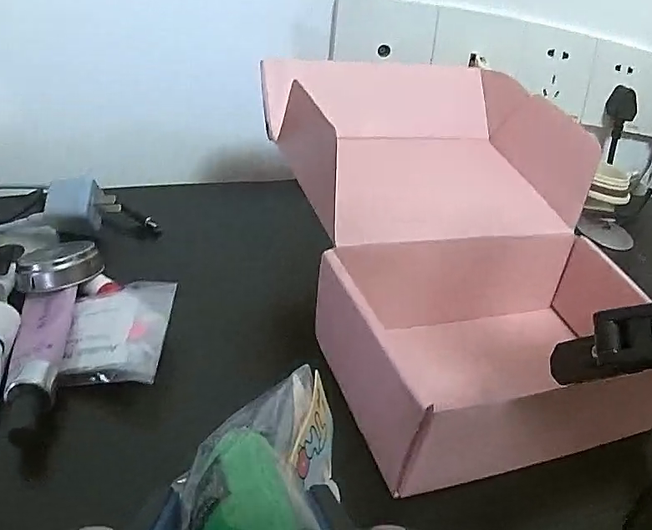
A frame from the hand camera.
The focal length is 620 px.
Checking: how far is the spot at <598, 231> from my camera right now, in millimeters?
519 millimeters

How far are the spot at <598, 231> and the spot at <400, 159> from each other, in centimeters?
23.1 centimeters

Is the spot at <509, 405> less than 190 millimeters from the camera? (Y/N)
N

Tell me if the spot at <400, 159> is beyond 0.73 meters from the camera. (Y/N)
N

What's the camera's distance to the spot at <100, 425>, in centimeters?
27.2 centimeters

